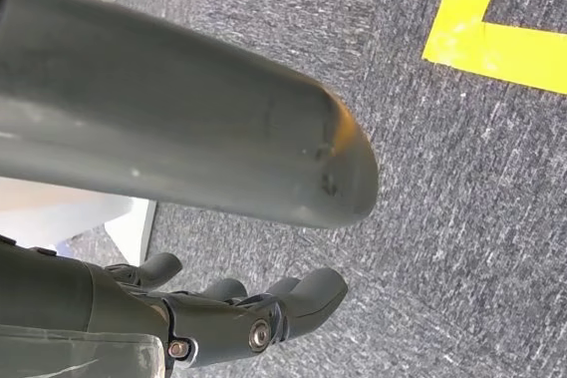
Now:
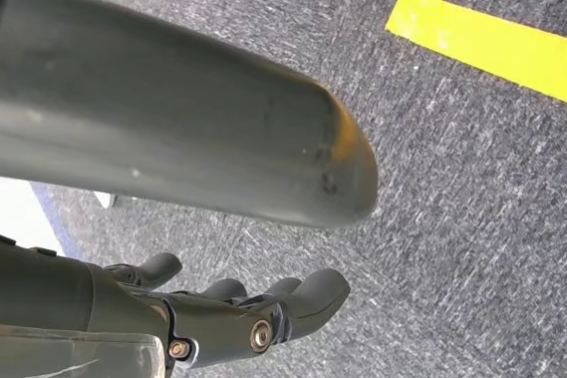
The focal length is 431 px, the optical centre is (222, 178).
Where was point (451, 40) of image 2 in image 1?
[501, 62]
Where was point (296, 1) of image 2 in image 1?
[320, 41]
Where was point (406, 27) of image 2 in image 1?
[445, 54]
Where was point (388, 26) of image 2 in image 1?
[425, 55]
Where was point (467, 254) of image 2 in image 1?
[558, 297]
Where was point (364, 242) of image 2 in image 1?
[428, 291]
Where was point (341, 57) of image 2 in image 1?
[376, 92]
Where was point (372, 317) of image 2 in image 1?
[449, 377]
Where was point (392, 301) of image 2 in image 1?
[471, 357]
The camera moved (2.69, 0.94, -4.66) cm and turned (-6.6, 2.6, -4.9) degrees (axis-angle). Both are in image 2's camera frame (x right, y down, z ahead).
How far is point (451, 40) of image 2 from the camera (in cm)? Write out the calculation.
Same point in image 1: (501, 62)
Lens distortion: small
Without the rotation = (501, 62) rotated by (6.6, -2.6, 4.9) degrees = (494, 35)
Parallax in x = 494 - 451 = 43 px
Pixels from centre = 494 - 222 = 272 px
Depth = (focal length * move right - pixels from centre * move ahead) / parallax = (431 * 2.69 - 272 * (-4.66)) / 43 = (1159.39 - (-1267.52)) / 43 = 2426.91 / 43 = 56.4 cm
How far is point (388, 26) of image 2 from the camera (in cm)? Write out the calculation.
Same point in image 1: (425, 55)
Lens distortion: small
Without the rotation = (425, 55) rotated by (6.6, -2.6, 4.9) degrees = (421, 20)
Parallax in x = 421 - 388 = 33 px
Pixels from centre = 421 - 222 = 199 px
Depth = (focal length * move right - pixels from centre * move ahead) / parallax = (431 * 2.69 - 199 * (-4.66)) / 33 = (1159.39 - (-927.34)) / 33 = 2086.73 / 33 = 63.2 cm
